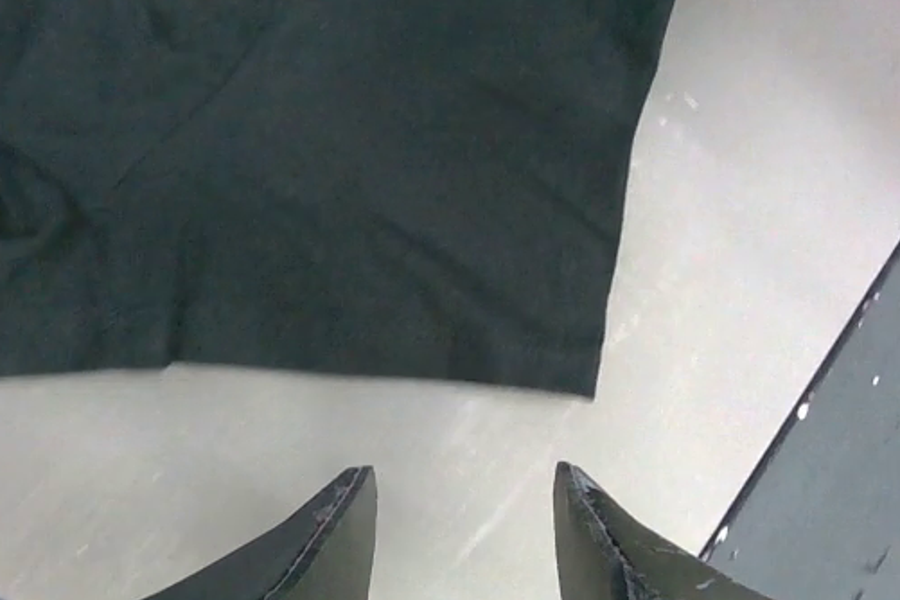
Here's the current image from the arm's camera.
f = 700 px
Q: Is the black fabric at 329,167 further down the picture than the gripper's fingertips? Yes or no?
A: No.
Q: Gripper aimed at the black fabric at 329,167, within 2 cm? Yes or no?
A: No.
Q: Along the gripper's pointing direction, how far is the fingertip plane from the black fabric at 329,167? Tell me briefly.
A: 9.5 cm ahead.
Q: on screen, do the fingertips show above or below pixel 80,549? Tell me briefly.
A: In the photo, the fingertips are above pixel 80,549.
